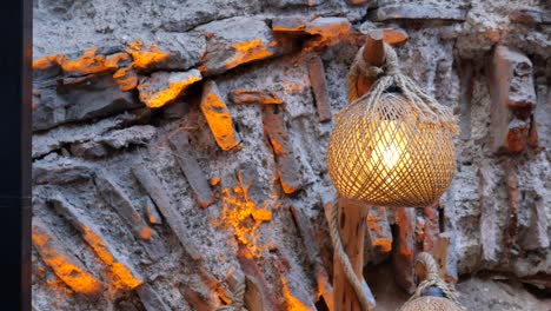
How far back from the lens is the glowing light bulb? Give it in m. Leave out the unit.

1.94

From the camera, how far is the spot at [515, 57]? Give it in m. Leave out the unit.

2.70

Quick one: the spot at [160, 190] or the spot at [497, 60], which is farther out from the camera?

spot at [497, 60]

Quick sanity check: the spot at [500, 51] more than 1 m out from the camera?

yes

